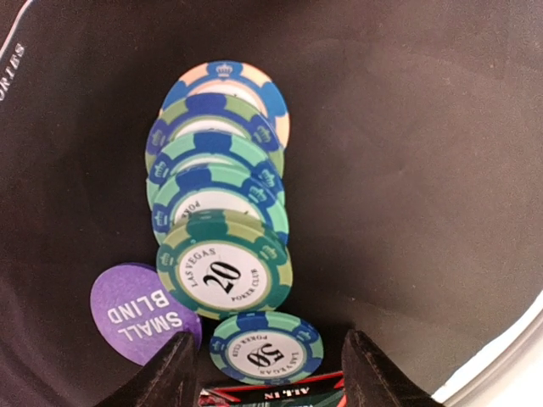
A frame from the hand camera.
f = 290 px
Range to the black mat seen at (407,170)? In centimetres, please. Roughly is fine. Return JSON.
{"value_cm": 8}
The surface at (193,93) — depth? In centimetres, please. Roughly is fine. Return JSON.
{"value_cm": 8}
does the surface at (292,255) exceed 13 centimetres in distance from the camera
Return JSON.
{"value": false}
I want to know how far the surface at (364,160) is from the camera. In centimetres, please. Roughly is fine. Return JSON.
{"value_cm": 8}
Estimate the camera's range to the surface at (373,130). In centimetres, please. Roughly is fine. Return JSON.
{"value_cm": 8}
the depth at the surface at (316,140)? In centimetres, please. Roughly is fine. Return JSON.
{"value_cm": 8}
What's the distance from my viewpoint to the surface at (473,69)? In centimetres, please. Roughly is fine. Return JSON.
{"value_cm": 8}
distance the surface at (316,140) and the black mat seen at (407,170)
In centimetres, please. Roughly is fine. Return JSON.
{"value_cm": 3}
